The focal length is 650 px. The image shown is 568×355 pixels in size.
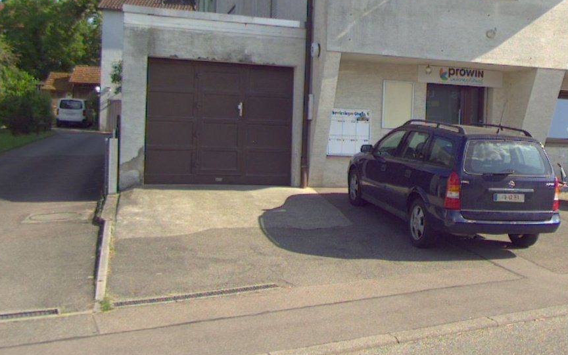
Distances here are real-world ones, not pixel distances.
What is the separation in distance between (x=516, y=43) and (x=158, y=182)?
22.4 ft

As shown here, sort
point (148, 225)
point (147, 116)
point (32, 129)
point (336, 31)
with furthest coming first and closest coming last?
point (32, 129) > point (147, 116) > point (336, 31) > point (148, 225)

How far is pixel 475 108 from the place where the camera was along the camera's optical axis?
1303cm

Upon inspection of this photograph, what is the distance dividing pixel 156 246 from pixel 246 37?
205 inches

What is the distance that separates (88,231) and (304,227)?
104 inches

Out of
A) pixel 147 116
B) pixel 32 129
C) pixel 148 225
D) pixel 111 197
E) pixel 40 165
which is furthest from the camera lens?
pixel 32 129

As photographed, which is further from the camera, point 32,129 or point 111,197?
point 32,129

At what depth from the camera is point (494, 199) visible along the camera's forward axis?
733 cm

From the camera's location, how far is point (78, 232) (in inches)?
311

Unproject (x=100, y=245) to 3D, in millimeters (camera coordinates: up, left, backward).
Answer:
(-683, 1929, -7223)

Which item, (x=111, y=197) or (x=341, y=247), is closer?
(x=341, y=247)

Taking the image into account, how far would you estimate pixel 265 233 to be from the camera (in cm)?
812

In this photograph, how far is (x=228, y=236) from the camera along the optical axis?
787cm

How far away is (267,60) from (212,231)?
15.0 feet

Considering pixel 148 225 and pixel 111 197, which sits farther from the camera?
pixel 111 197

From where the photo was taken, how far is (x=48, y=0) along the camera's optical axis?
7499cm

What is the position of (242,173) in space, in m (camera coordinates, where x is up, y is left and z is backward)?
(0.07, 0.74, -11.97)

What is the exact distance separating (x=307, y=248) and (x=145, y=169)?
16.3 feet

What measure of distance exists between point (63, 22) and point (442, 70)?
6933 cm

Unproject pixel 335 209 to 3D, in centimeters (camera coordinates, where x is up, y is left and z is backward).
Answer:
(-46, -79, -979)

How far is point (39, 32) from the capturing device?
79.3m

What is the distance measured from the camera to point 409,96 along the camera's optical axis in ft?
40.0

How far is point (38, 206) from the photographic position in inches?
379
